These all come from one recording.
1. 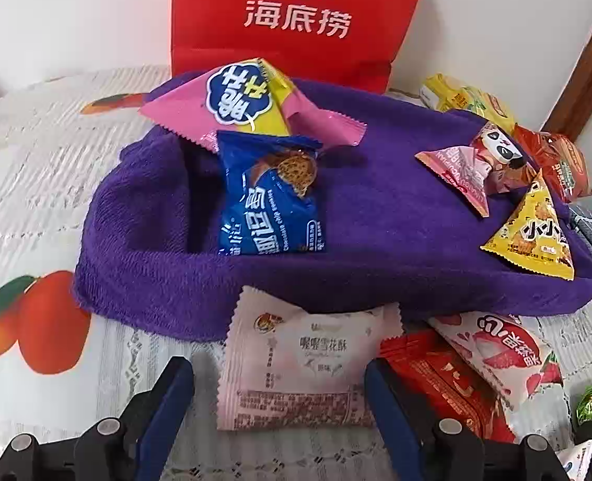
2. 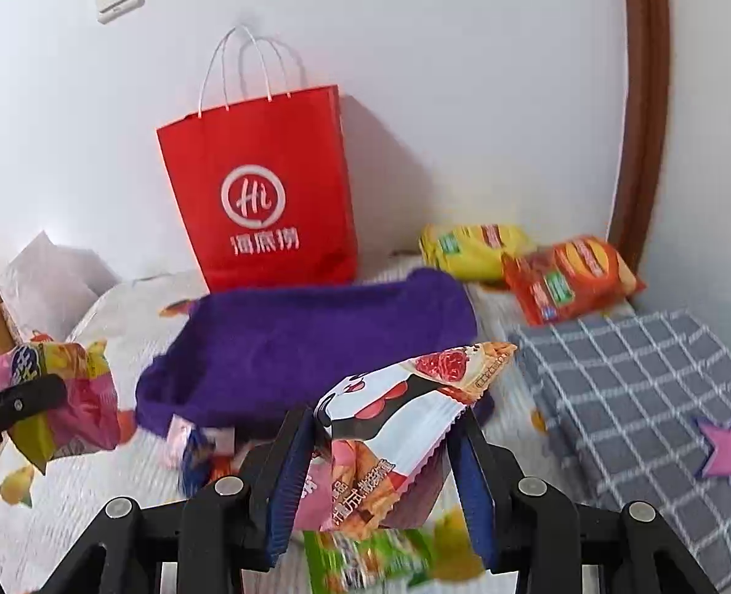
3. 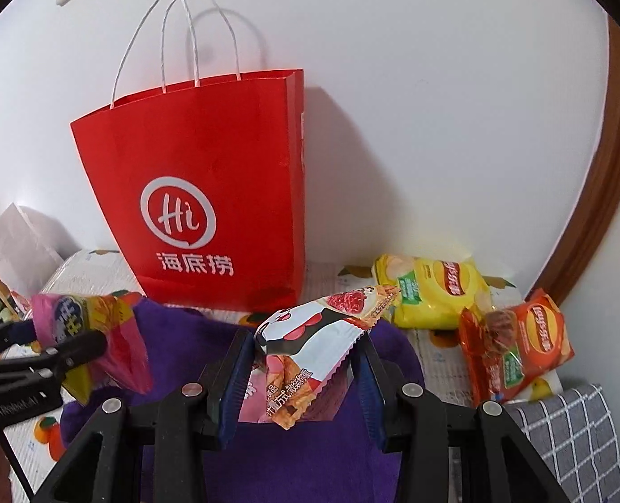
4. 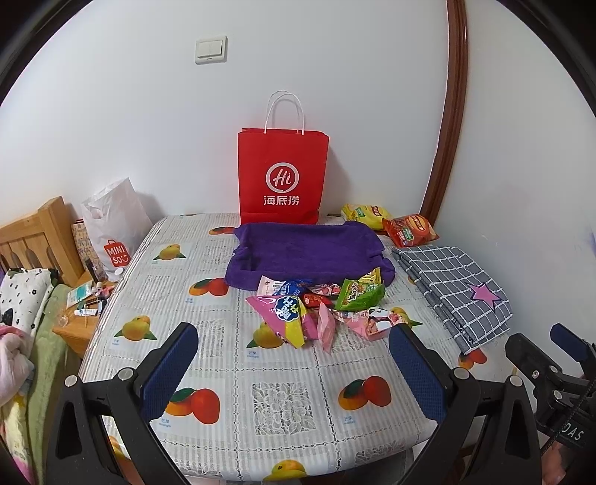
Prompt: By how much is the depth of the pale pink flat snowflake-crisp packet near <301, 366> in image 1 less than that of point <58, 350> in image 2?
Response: 6 centimetres

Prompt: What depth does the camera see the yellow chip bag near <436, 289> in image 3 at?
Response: 32 centimetres

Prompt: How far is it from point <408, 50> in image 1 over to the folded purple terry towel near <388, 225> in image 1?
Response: 34 centimetres

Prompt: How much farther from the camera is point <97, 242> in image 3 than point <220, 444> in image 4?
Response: 23 centimetres

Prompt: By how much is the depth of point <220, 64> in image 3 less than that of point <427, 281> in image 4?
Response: 21 centimetres

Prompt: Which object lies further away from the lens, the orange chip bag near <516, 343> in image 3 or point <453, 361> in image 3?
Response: Point <453, 361> in image 3

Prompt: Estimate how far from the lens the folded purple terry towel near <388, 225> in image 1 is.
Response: 19 centimetres

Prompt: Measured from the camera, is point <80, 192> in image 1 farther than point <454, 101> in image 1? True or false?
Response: False

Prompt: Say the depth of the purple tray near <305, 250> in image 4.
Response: 56 centimetres

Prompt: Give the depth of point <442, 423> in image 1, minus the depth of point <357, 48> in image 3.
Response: -16 centimetres

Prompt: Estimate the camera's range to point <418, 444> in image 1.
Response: 6 centimetres

